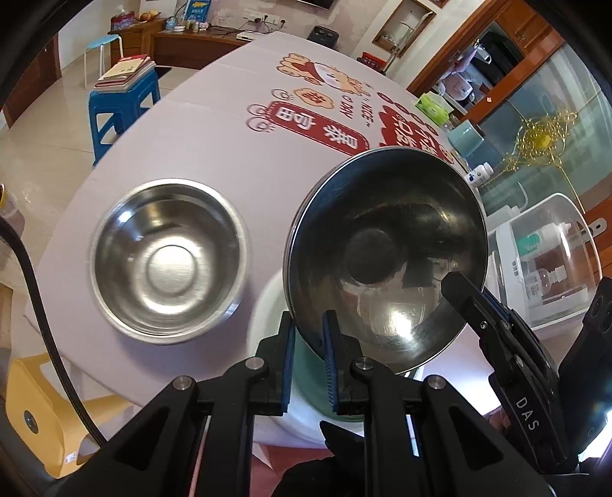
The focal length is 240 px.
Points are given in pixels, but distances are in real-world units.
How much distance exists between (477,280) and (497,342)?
0.045m

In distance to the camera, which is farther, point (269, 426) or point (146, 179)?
point (146, 179)

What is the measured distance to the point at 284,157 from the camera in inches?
12.68

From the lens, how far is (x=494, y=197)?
0.670 metres

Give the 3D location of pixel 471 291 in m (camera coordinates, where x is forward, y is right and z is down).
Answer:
(0.112, 0.098, 0.019)

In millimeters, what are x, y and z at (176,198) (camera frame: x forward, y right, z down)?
(195, -123, -58)

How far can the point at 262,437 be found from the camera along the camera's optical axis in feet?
0.607

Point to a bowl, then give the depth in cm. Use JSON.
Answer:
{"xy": [386, 245], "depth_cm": 14.8}

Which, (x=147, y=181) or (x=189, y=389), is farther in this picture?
(x=147, y=181)

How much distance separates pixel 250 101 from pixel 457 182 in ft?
1.279

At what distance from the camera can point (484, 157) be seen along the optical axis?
641mm

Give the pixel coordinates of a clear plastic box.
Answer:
(547, 260)

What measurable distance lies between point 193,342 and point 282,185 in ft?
0.722

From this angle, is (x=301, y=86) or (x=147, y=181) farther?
(x=301, y=86)

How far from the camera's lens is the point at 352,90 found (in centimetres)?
51.8

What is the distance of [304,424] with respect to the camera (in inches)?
7.53

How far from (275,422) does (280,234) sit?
0.689ft

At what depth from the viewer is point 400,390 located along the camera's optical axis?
0.206 ft

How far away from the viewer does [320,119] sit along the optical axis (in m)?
0.396
